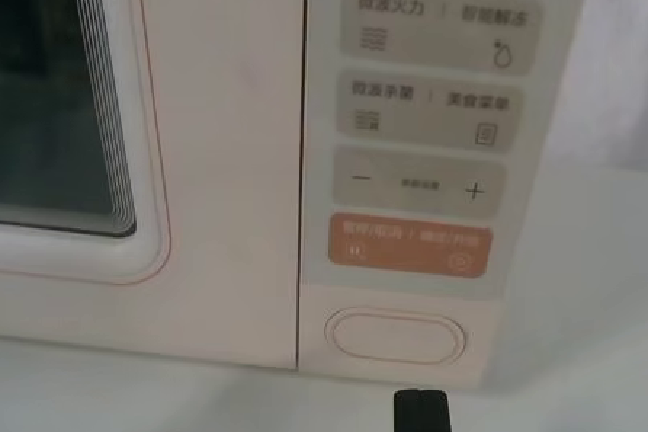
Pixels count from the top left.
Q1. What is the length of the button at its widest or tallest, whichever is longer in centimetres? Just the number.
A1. 5.6

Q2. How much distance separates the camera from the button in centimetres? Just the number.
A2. 23.1

